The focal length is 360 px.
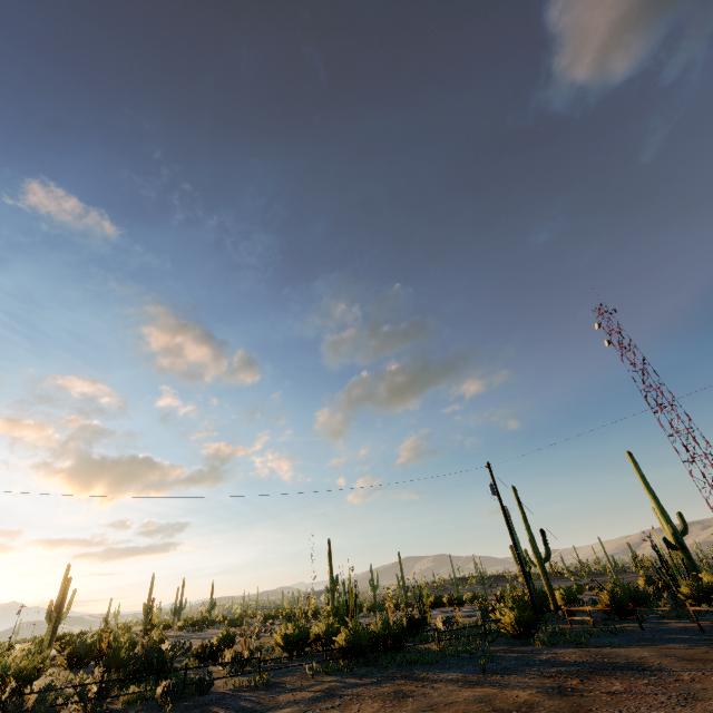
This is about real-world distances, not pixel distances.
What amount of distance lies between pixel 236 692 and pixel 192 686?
2055 millimetres

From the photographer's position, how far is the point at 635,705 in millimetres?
7094

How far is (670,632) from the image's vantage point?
14.9 m

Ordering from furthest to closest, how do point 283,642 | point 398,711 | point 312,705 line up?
point 283,642, point 312,705, point 398,711

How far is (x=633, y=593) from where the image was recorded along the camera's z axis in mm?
23047

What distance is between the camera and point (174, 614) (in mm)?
78812

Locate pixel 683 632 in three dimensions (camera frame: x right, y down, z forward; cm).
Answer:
(1341, 1131, 1462)

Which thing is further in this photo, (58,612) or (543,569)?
(58,612)

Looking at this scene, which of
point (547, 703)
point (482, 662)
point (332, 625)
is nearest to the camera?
point (547, 703)

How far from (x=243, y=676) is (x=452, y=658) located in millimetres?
9130

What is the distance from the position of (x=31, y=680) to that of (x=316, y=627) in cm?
1383

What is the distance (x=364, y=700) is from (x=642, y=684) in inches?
272

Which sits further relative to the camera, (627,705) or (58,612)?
(58,612)

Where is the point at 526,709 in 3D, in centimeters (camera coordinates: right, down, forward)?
(373, 773, 782)

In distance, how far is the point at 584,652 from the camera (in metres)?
12.7

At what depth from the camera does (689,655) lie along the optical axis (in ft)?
36.3

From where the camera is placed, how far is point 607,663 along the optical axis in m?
11.0

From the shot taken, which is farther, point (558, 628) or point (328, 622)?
point (328, 622)

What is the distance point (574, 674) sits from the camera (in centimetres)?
1010

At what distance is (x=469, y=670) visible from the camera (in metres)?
12.1

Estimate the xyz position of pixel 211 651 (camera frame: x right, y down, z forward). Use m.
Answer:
(-8.86, 17.95, 21.72)

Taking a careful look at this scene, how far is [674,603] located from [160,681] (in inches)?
1113

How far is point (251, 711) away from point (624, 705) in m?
9.41
